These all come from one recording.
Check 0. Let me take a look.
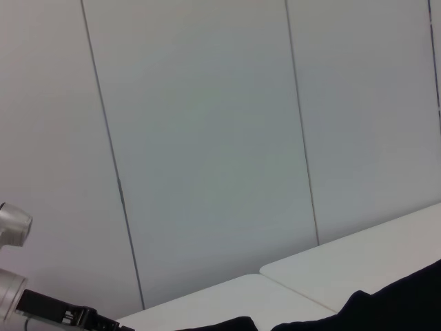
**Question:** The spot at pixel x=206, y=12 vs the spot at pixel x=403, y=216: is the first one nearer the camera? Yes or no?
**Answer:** yes

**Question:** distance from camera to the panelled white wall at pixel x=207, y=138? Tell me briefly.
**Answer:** Around 804 millimeters.

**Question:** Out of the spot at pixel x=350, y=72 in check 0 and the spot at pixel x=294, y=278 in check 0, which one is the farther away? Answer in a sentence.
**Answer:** The spot at pixel x=350, y=72 in check 0 is more distant.

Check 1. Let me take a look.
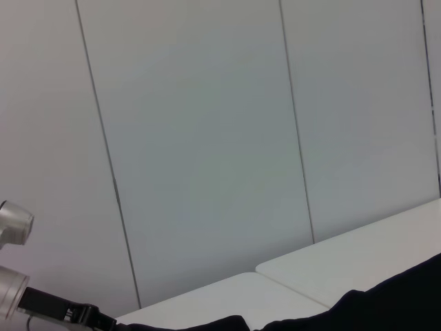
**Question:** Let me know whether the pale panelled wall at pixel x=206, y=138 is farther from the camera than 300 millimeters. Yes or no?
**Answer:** yes

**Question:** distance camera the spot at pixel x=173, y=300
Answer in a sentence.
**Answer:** Its depth is about 729 millimeters.

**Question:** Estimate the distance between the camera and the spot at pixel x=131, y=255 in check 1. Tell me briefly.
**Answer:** Roughly 774 millimeters from the viewpoint.

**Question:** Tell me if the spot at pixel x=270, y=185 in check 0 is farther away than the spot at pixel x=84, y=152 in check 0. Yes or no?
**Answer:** yes

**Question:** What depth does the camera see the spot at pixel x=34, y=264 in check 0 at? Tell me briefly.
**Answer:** Roughly 709 millimeters.

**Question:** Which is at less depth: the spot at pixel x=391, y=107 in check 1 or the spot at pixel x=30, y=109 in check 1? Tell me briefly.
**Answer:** Should be the spot at pixel x=30, y=109 in check 1.

